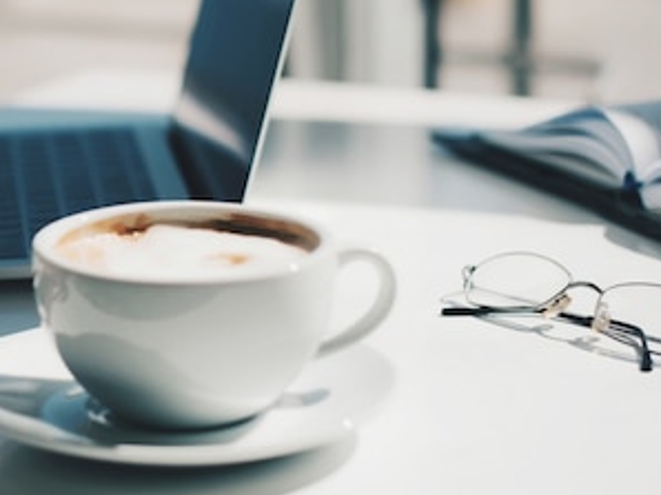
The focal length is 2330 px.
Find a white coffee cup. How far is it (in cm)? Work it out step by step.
Pixel: (191, 307)
Edge pixels: (36, 302), (391, 302)
Size in pixels = 391 − 36 = 355 px
Real size ≈ 11.9 cm
Distance = focal length × real size / size in pixels = 2330 × 11.9 / 355 = 78.1 cm
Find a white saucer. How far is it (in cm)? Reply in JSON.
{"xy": [225, 445], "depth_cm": 78.2}
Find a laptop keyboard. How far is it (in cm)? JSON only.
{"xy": [32, 185], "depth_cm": 112.0}
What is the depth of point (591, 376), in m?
0.876
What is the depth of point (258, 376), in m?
0.779
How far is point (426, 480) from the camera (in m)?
0.789
